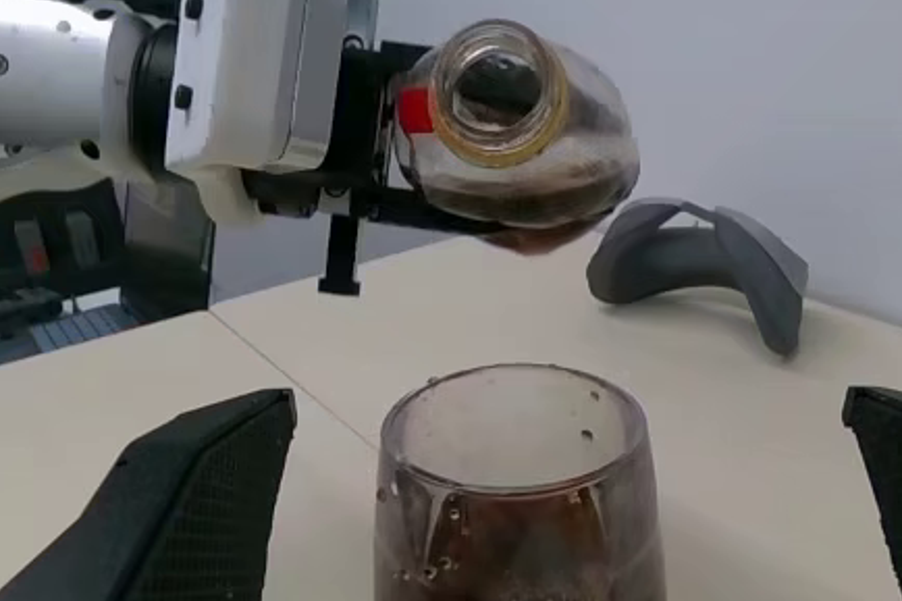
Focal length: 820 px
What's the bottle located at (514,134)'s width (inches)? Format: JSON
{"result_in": 2.4}
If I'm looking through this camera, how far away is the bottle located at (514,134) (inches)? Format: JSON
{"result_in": 7.6}
